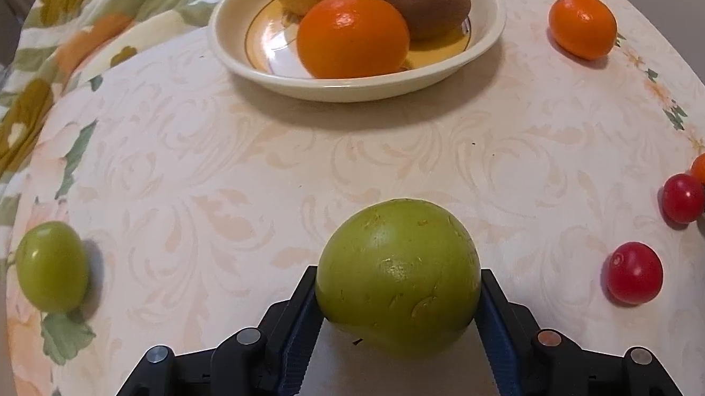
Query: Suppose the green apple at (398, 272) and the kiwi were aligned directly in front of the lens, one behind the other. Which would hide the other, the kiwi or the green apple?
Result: The green apple
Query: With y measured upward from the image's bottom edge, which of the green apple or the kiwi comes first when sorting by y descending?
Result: The kiwi
